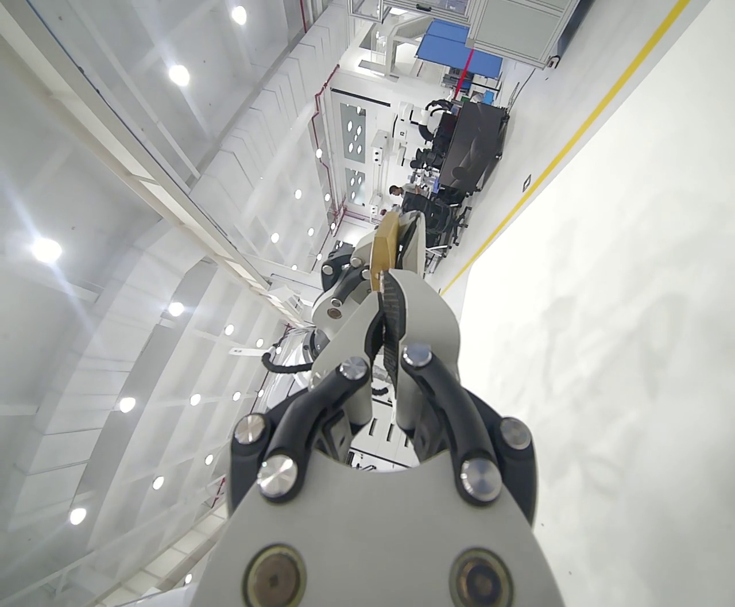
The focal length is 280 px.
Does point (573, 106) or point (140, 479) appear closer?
point (573, 106)

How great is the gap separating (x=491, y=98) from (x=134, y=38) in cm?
550.6

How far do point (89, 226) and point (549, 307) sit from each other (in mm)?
4068

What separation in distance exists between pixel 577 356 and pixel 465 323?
35.5cm

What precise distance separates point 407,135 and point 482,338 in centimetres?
424.5

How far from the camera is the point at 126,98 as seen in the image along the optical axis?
2.81m

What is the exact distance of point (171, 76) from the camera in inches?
127.76

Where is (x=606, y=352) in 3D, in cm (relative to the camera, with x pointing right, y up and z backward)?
(19.3, -5.4, -22.2)

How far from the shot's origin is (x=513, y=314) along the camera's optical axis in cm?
40.8

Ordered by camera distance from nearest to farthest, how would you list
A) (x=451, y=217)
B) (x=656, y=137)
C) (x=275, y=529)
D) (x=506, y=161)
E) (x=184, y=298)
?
(x=275, y=529) → (x=656, y=137) → (x=506, y=161) → (x=184, y=298) → (x=451, y=217)

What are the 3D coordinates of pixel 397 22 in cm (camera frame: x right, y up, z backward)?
(52.1, 613.7, -609.3)

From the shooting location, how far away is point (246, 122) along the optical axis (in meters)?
4.36

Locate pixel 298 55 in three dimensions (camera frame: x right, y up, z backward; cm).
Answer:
(-144.8, 444.6, -506.5)

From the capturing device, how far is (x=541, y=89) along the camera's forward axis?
268.2cm

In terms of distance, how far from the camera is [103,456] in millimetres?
2933

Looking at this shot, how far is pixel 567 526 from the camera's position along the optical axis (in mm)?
201

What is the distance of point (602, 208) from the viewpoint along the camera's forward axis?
277mm

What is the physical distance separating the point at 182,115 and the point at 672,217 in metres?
5.05

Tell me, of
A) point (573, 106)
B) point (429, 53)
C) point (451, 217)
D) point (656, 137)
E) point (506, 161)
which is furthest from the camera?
point (429, 53)

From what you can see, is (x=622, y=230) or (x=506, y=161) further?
(x=506, y=161)

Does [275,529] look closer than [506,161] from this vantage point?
Yes

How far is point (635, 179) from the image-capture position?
240 mm

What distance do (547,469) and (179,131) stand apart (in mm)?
5039
